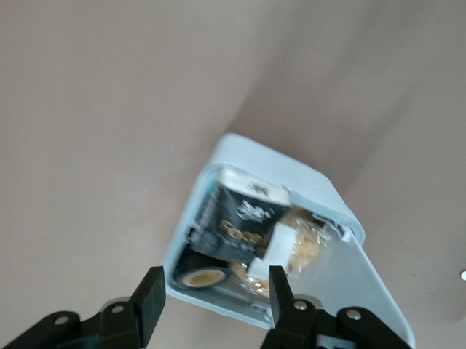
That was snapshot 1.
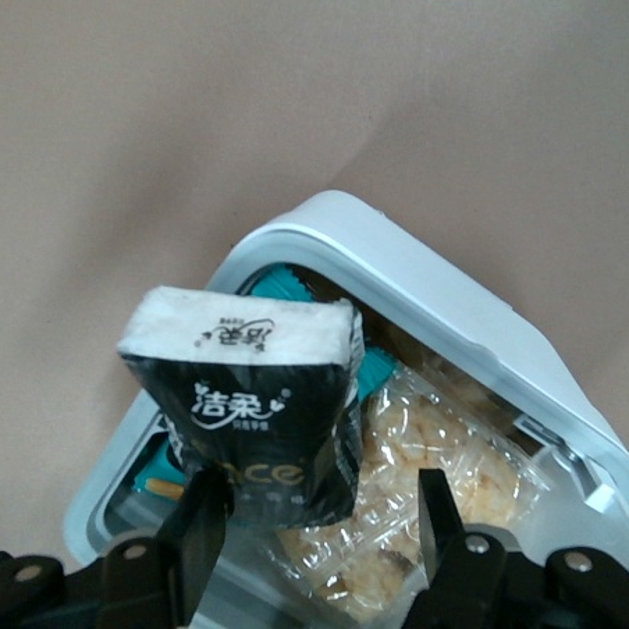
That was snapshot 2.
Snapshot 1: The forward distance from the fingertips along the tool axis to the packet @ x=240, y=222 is 1.8 in.
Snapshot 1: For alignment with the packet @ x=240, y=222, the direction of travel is right.
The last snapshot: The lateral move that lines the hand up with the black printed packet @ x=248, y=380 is 0.5 in left.
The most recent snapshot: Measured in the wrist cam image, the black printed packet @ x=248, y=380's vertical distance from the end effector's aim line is 1.9 in up.
